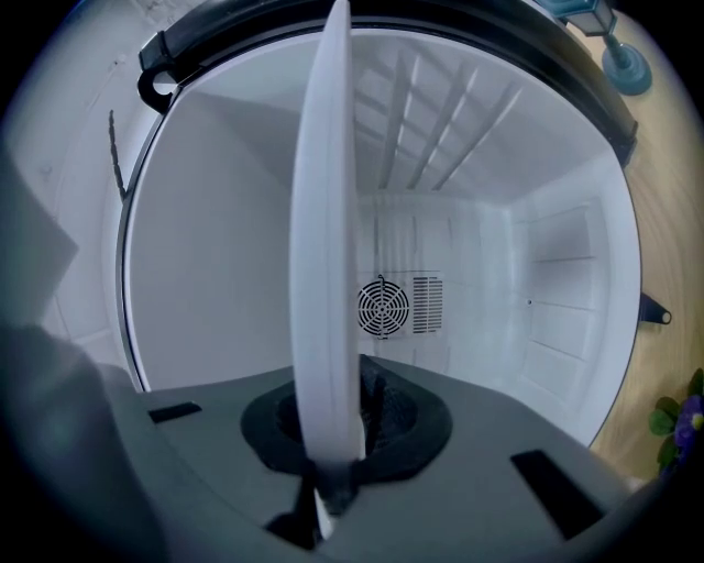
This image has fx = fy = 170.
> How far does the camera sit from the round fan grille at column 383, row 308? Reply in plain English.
Somewhere near 24.2 cm.
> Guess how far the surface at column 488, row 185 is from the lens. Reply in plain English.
Its depth is about 17.7 cm.
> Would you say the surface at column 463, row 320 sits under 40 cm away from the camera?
Yes.
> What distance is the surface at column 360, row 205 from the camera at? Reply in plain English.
23.6 cm, roughly.
